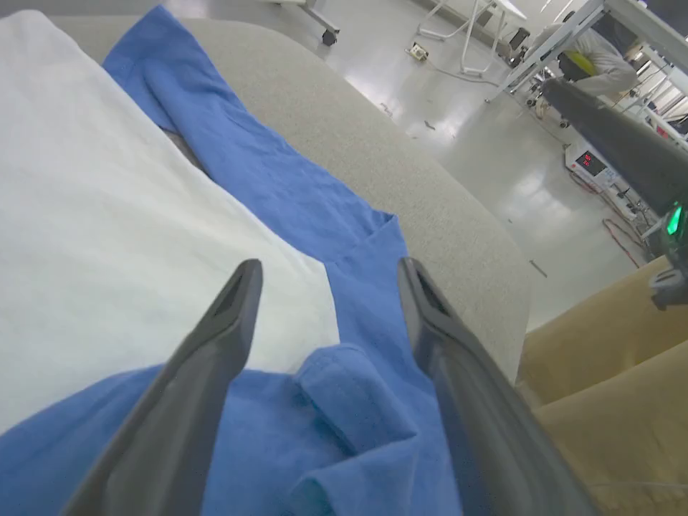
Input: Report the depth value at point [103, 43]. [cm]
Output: I'd say 23.1 cm.
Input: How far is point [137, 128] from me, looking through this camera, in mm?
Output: 196 mm.
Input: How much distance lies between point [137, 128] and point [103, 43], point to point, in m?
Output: Roughly 0.100 m.
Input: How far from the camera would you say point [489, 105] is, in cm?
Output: Somewhere near 215.4 cm.
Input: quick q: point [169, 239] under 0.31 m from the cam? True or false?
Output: true
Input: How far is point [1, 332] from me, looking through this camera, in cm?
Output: About 11.1 cm.
